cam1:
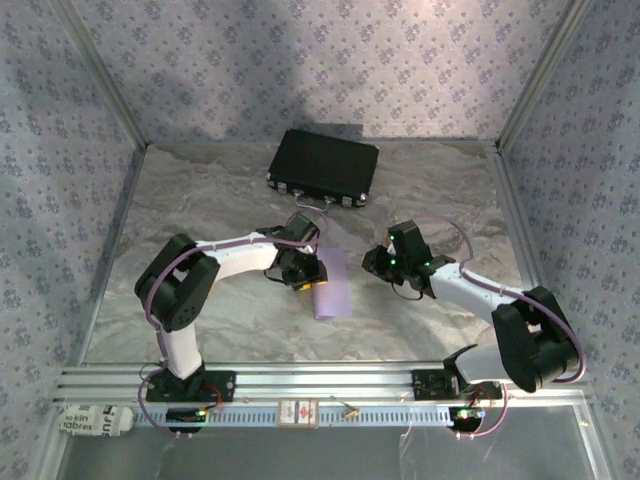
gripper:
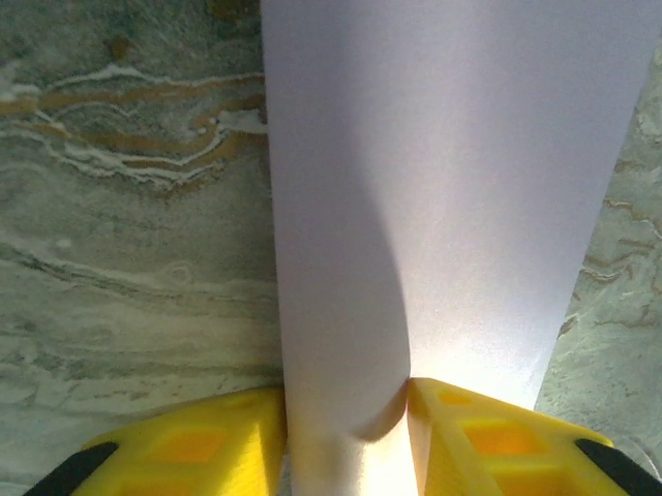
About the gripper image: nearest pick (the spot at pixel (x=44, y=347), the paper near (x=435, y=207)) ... The spot at pixel (x=44, y=347)
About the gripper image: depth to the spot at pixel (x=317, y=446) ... 9.3 cm
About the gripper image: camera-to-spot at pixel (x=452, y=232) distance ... 8.9 cm
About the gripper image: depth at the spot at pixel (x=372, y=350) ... 9.1 cm
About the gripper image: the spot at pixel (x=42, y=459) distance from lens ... 7.2 cm
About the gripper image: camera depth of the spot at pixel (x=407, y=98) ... 7.1 cm
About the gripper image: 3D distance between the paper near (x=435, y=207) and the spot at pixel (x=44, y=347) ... 7.4 cm
